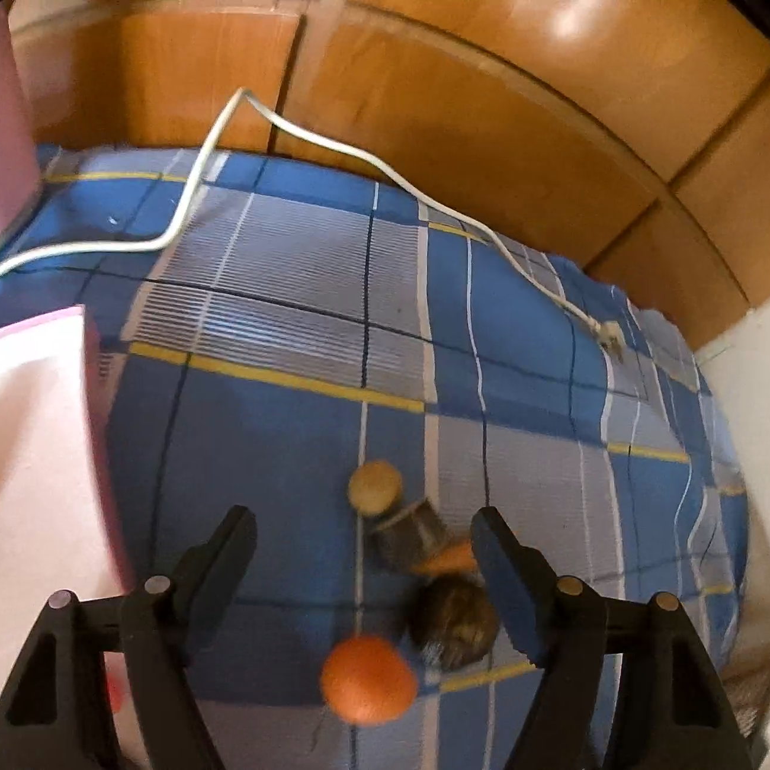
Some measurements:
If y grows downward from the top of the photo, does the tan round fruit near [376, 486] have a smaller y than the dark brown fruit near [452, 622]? yes
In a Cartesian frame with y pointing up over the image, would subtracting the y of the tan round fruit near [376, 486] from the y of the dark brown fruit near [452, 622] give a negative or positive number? negative
